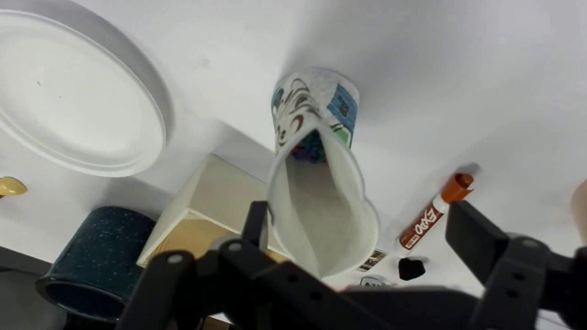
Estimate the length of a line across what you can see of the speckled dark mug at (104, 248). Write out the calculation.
True size ≈ 12.8 cm
Opposite edges: (71, 312), (125, 209)
Size in the image = √((125 - 71)² + (312 - 209)²) = 116 px
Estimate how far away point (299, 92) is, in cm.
20.4
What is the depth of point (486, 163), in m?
0.27
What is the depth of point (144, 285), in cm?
9.5
